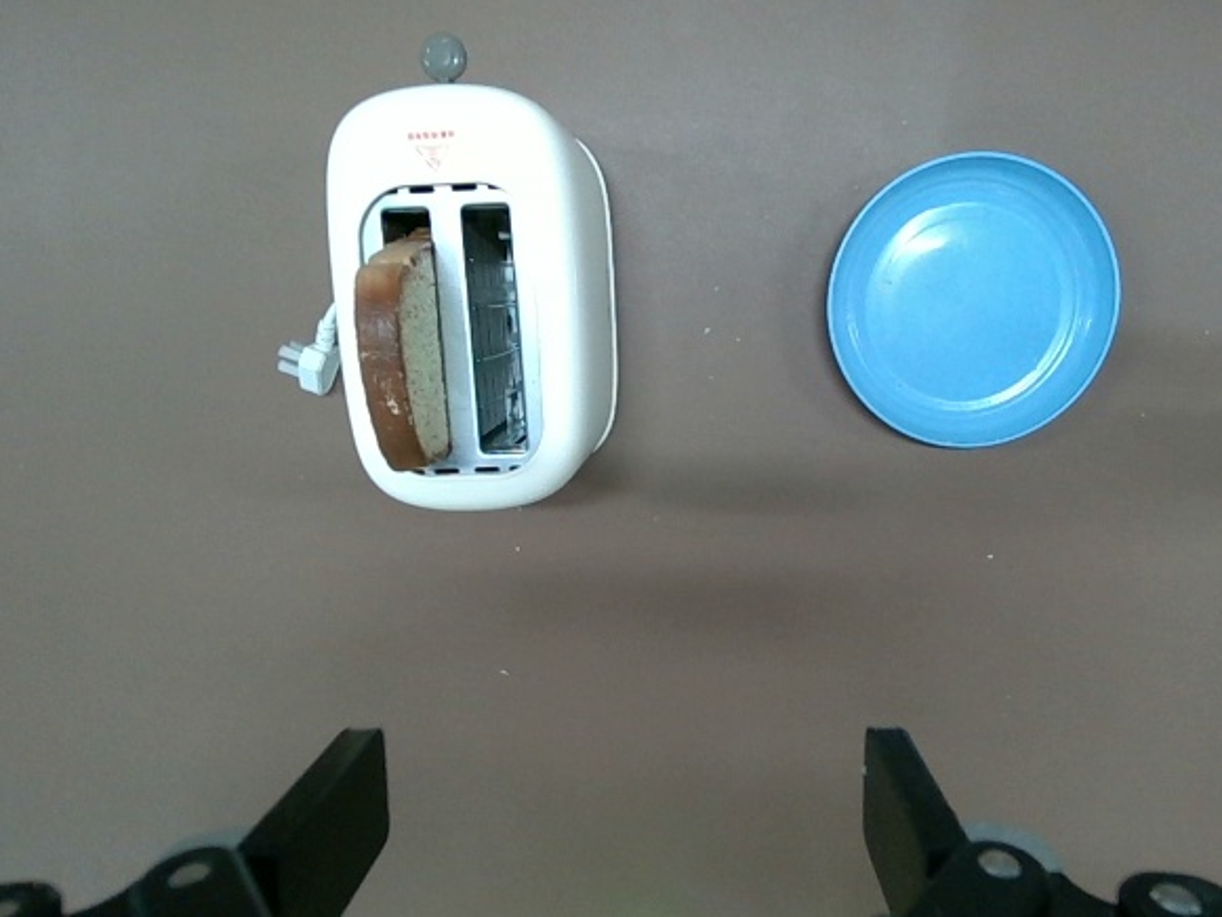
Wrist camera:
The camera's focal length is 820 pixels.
Cropping away the half of the image with the blue plate at (974, 293), which half would be kept, left or right? Answer in JSON.
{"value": "left"}
If the image were cropped to keep only x < width / 2, would the blue plate at (974, 293) be cut out? Answer in JSON.
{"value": "yes"}
